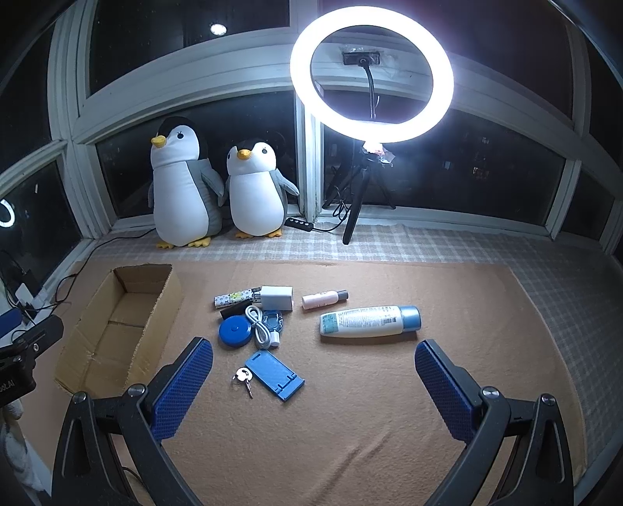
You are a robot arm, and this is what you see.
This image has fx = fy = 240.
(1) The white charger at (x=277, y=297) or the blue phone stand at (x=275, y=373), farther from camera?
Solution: the white charger
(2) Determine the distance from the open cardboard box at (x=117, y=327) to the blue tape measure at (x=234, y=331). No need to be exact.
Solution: 24 cm
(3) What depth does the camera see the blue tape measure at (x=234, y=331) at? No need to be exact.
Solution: 32 cm
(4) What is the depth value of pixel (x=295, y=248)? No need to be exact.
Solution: 50 cm
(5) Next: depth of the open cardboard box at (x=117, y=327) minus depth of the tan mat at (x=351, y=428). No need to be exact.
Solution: 9 cm
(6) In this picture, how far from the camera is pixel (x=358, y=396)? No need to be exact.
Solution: 26 cm
